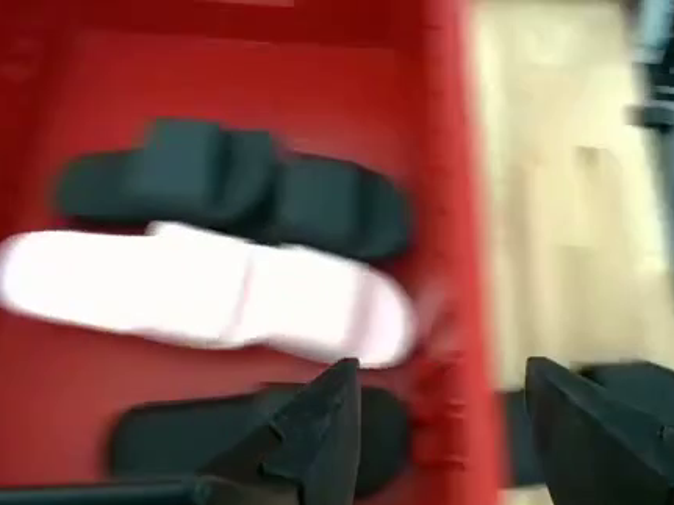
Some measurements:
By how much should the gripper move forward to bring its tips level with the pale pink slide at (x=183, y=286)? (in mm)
I'd say 303 mm.
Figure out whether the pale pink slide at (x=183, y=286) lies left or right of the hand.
Left, judging by the image.
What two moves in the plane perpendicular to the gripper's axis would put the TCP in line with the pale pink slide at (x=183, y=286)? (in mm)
It's 192 mm left and 90 mm down.
